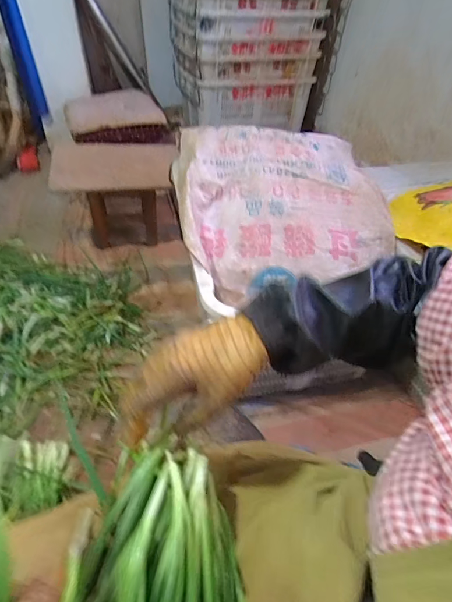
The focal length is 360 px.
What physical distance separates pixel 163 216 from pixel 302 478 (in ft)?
4.079

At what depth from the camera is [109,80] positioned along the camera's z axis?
180.4 centimetres

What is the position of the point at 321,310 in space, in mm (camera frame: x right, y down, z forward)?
(87, 9, 327)

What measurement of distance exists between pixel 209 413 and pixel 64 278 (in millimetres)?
975

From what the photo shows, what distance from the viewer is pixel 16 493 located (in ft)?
2.215

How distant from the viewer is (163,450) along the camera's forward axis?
1.100 ft

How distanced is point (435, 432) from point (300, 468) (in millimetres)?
202

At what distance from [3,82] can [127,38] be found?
0.616 meters

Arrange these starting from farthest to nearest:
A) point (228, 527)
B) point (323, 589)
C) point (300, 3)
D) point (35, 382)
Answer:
1. point (300, 3)
2. point (35, 382)
3. point (228, 527)
4. point (323, 589)

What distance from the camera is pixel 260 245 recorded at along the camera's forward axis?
2.589 feet

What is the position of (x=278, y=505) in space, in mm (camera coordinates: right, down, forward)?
(51, 196, 345)

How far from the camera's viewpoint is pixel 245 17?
59.58 inches

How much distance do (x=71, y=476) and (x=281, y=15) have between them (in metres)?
1.920

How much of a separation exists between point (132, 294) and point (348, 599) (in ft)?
3.329

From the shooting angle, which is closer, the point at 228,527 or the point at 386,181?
the point at 228,527

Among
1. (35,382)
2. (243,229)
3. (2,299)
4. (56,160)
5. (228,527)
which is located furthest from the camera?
(56,160)

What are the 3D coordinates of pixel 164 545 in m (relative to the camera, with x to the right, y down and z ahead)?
(-0.049, 0.196, 0.288)

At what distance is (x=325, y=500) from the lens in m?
0.319

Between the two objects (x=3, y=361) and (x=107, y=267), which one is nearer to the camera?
(x=3, y=361)

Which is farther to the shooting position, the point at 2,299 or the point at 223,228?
the point at 2,299

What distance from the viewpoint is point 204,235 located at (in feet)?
2.607

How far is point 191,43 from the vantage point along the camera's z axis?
155.3cm

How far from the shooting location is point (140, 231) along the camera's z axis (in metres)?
1.404
